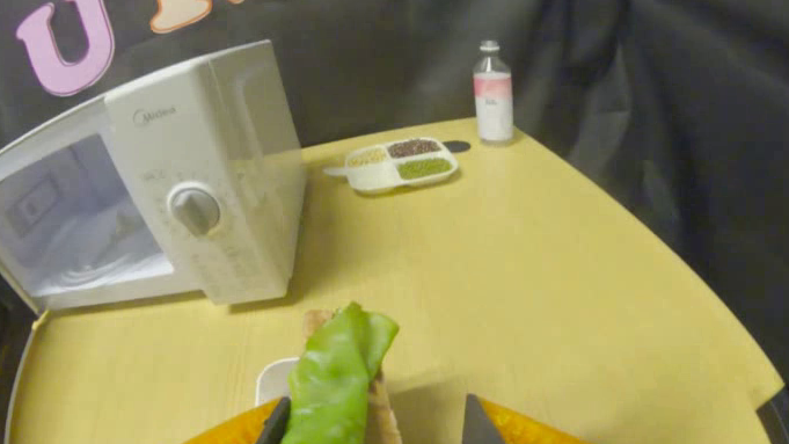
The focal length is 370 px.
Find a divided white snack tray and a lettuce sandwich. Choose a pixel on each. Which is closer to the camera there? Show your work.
Divided white snack tray: pixel (401, 162), depth ≈ 52.6 cm
Lettuce sandwich: pixel (343, 428), depth ≈ 11.3 cm
Compare the depths: 11.3 < 52.6
Answer: lettuce sandwich
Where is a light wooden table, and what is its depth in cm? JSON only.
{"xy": [561, 290], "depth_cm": 30.3}
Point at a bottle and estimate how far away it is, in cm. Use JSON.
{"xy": [492, 93], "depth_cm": 49.1}
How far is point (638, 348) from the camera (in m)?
0.236
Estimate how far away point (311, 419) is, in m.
0.117
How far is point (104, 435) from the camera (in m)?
0.234
